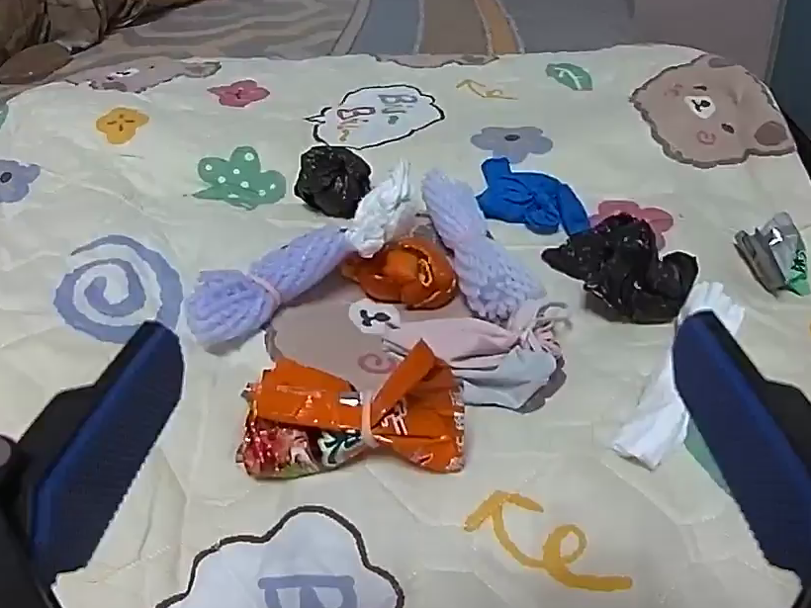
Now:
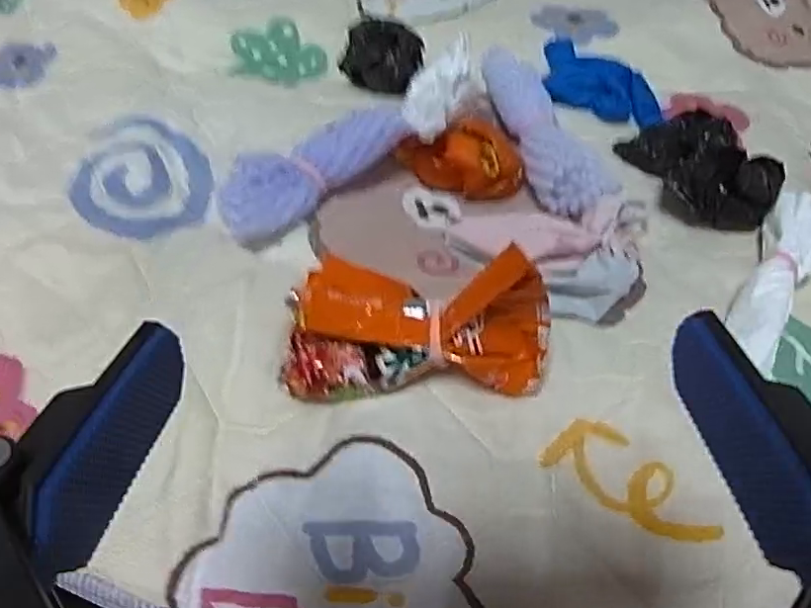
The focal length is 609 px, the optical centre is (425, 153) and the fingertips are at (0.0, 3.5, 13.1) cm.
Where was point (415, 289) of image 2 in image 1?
[352, 383]
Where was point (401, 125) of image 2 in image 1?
[343, 243]
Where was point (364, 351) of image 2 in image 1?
[308, 434]
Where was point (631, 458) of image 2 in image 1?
[546, 522]
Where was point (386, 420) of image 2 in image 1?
[328, 493]
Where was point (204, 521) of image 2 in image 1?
[174, 579]
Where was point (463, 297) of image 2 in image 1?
[387, 387]
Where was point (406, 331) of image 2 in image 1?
[342, 416]
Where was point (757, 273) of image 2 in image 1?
[664, 358]
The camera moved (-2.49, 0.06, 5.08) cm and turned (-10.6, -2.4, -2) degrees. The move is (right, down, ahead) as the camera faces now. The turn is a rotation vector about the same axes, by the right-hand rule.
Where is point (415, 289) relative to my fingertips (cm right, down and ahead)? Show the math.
Same point in image 1: (352, 383)
Lens distortion: too large to triangulate
Depth by eye ≈ 27.3 cm
Right of the camera = (x − centre x) × depth ÷ focal length = (415 − 425) × 27.3 ÷ 609 = -0.4 cm
Down from the camera = (y − centre y) × depth ÷ focal length = (289 − 153) × 27.3 ÷ 609 = 6.1 cm
From the fingertips = (right, down, depth) − fingertips = (-0.4, 6.1, 27.3) − (0.0, 3.5, 13.1) = (-0.4, 2.6, 14.2) cm
Between the fingers? no
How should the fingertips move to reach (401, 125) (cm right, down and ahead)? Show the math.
Same point in image 1: (343, 243)
Lens distortion: small
With the camera's turn undone = (343, 243) rotated by (10.6, 2.4, 2) degrees = (368, 127)
Shift in x = 368 − 401 = -33 px
Pixels from centre = 368 − 425 = -57 px
Depth = (focal length × move right − pixels from centre × move ahead) ÷ shift = (609 × (-2.49) − (-57) × 5.08) ÷ (-33) = (-1516.41 − (-289.56)) ÷ (-33) = -1226.85 ÷ (-33) = 37.2 cm
Right of the camera = (x − centre x) × depth ÷ focal length = (401 − 425) × 37.2 ÷ 609 = -1.5 cm
Down from the camera = (y − centre y) × depth ÷ focal length = (125 − 153) × 37.2 ÷ 609 = -1.7 cm
From the fingertips = (right, down, depth) − fingertips = (-1.5, -1.7, 37.2) − (0.0, 3.5, 13.1) = (-1.5, -5.2, 24.1) cm
Between the fingers? no
